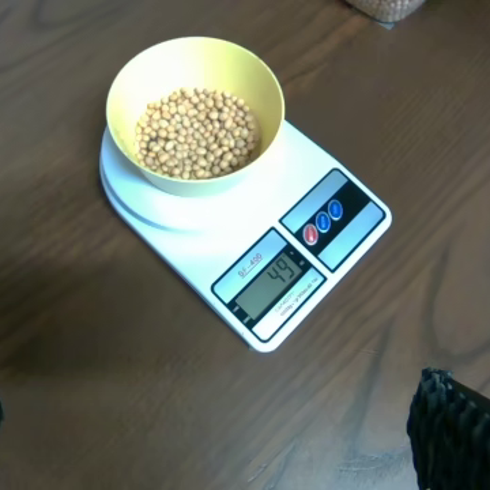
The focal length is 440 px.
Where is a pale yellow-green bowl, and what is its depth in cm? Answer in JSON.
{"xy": [191, 61], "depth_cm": 32.6}
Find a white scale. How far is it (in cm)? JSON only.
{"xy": [263, 242], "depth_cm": 32.3}
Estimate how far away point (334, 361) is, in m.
0.312
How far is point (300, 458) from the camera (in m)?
0.288
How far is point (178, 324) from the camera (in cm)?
32.2
